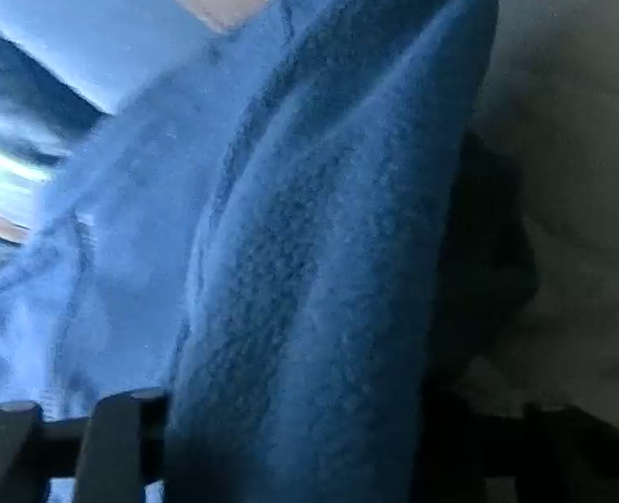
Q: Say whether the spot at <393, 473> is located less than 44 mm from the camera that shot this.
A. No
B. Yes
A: A
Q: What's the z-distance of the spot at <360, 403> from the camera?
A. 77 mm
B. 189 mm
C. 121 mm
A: A
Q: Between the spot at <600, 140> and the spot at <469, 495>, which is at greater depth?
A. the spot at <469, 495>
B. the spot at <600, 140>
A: B
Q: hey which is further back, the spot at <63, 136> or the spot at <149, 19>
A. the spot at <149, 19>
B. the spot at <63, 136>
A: B
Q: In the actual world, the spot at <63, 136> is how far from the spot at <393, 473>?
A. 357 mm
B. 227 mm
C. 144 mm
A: A
